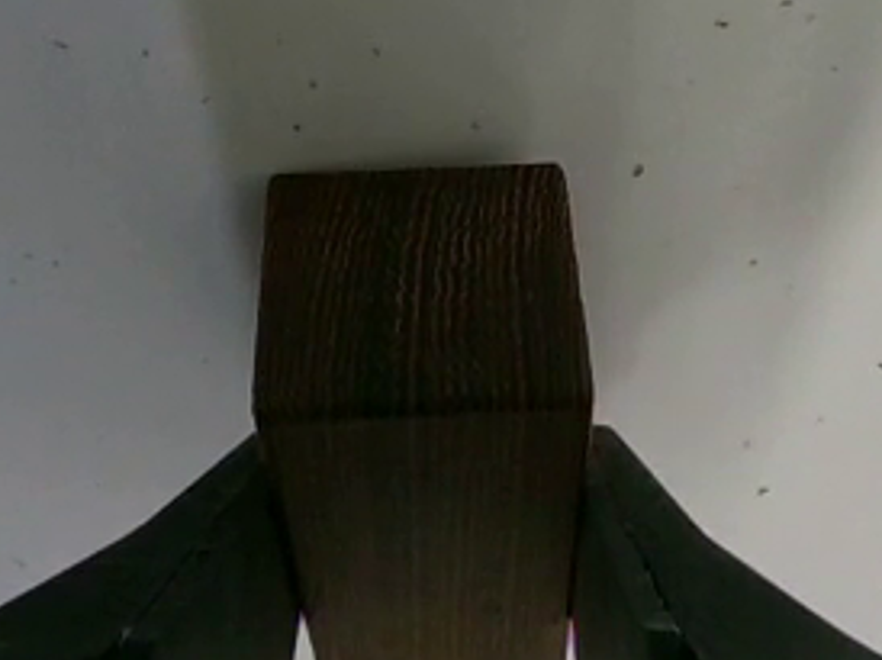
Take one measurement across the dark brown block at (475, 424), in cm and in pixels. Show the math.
Real size ≈ 2.9 cm
Edges: (263, 435), (591, 419)
Size in pixels = √((591 - 263)² + (435 - 419)²) = 328 px
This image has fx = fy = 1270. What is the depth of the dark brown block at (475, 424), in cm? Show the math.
Depth = focal length × real size / size in pixels = 1270 × 2.9 / 328 = 11.2 cm
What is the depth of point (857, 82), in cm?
13.4
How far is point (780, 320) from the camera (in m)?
0.17
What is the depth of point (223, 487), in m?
0.12
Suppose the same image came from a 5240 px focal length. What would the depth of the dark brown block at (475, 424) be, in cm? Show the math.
Depth = focal length × real size / size in pixels = 5240 × 2.9 / 328 = 46.3 cm
